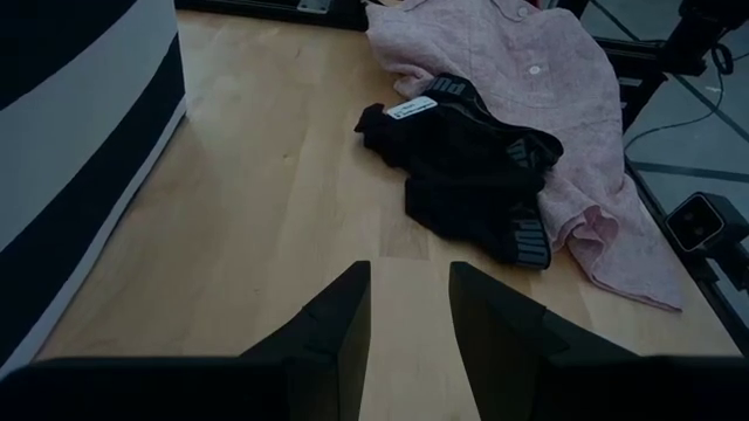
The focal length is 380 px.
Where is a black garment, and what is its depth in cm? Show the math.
Location: (469, 176)
Endpoints: (374, 105), (540, 215)
Size in pixels = √((540 - 374)² + (215 - 105)²) = 199 px
True size ≈ 19.7 cm
Distance from the camera = focal length · true size / size in pixels = 380 · 19.7 / 199 = 37.6 cm
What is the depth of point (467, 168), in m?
0.35
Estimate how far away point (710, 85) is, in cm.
271.5
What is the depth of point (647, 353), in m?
0.28
